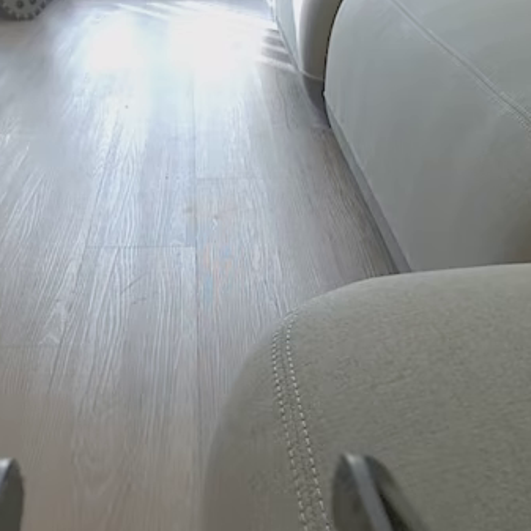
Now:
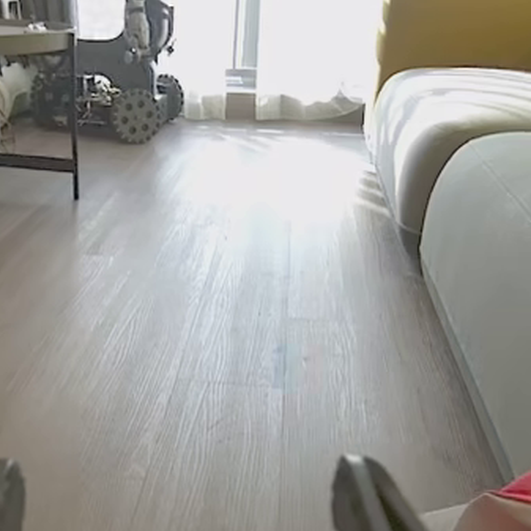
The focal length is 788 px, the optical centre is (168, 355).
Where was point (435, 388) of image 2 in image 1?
[347, 230]
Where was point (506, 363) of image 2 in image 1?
[410, 185]
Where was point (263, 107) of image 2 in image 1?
out of view
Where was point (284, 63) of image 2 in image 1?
out of view
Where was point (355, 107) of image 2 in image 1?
out of view
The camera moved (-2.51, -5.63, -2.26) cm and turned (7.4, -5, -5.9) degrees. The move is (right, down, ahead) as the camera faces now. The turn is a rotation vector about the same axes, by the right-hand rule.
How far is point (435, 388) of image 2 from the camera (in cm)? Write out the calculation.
In image 1: (347, 230)
Lens distortion: small
Without the rotation = (347, 230) rotated by (-7.4, 5, 5.9) degrees = (426, 354)
Shift in y = 354 - 388 = -34 px
Pixels from centre = 354 - 355 = -1 px
Depth = (focal length * move down - pixels from centre * move ahead) / shift = (788 * (-5.63) - (-1) * (-2.26)) / (-34) = (-4436.44 - 2.26) / (-34) = -4438.7 / (-34) = 130.5 cm
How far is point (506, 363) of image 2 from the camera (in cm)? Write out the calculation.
In image 1: (410, 185)
Lens distortion: small
Without the rotation = (410, 185) rotated by (-7.4, 5, 5.9) degrees = (494, 315)
Shift in y = 315 - 363 = -48 px
Pixels from centre = 315 - 355 = -40 px
Depth = (focal length * move down - pixels from centre * move ahead) / shift = (788 * (-5.63) - (-40) * (-2.26)) / (-48) = (-4436.44 - 90.4) / (-48) = -4526.84 / (-48) = 94.3 cm
